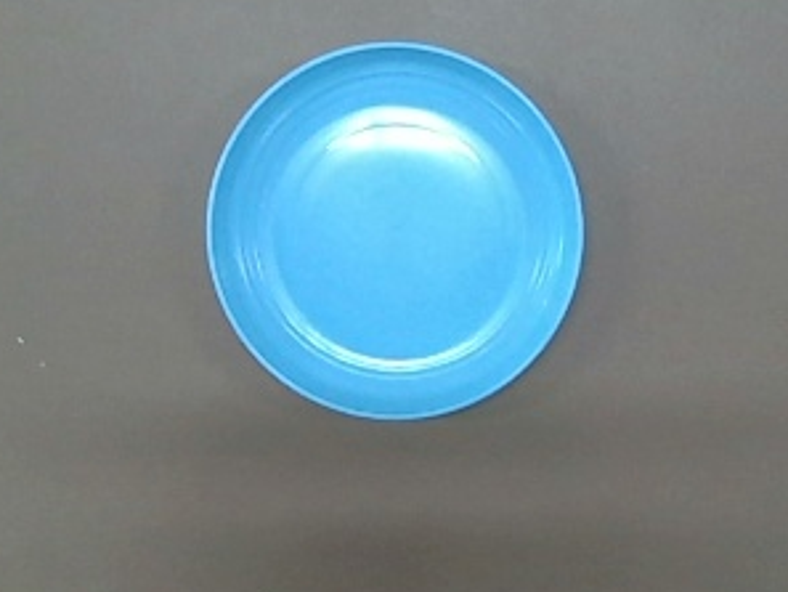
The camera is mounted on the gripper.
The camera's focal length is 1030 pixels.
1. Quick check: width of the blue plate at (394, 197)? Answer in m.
0.196
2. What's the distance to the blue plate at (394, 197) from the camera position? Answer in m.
0.554
